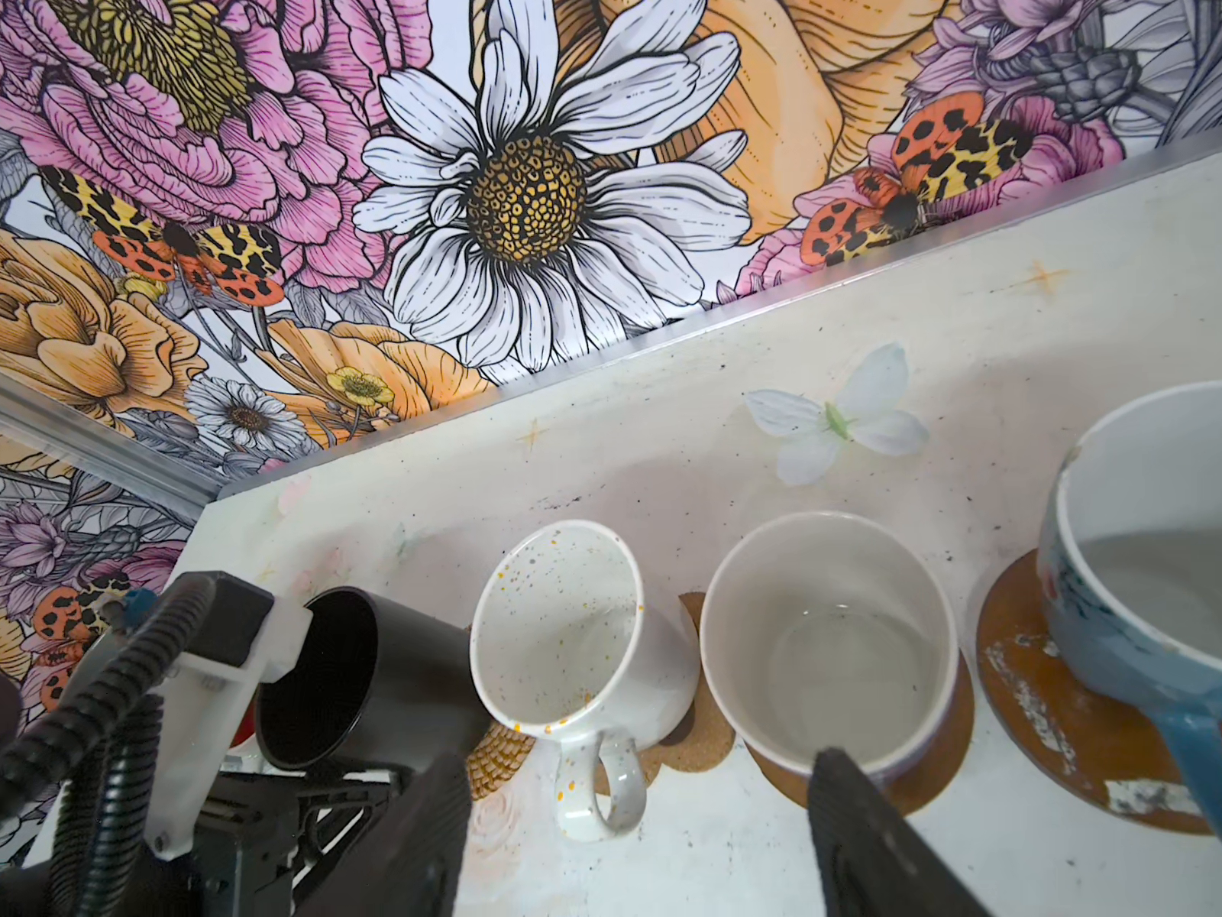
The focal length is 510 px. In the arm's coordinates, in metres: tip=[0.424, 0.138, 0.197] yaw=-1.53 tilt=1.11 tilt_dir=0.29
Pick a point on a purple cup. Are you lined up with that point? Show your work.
Purple cup: at (831, 635)
Going straight down, the gripper lands at: (810, 820)
Error right in the image ≈ 0.026 m
Error up in the image ≈ 0.073 m
Image right, in the arm's axes = (cos(yaw), sin(yaw)) = (cos(-1.53), sin(-1.53)) = (0.041, -0.999)
Image up, in the arm's axes = (-sin(yaw), cos(yaw)) = (0.999, 0.041)
Move = error right * image right + error up * image up = 0.026 * (0.041, -0.999) + 0.073 * (0.999, 0.041) = (0.074, -0.023) m
Goal = tip + move = (0.424, 0.138) + (0.074, -0.023) = (0.498, 0.115) m
Distance to move = sqrt(0.074^2 + (-0.023)^2) = 0.077 m
Lined up (within 0.02 m)? 0.077 >= 0.02, so no
